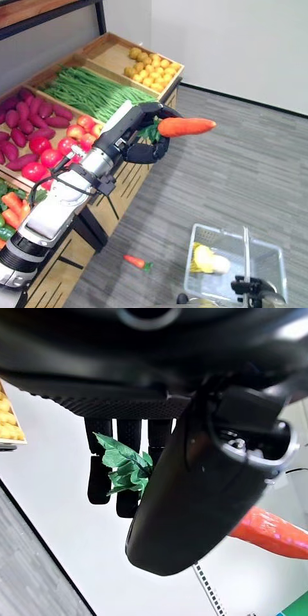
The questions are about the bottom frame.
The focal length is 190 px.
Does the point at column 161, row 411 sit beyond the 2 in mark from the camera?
yes
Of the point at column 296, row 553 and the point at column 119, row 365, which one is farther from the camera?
the point at column 296, row 553
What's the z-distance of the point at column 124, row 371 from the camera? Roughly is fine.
2 in
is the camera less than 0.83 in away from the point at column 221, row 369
no
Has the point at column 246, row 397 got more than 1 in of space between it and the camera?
yes
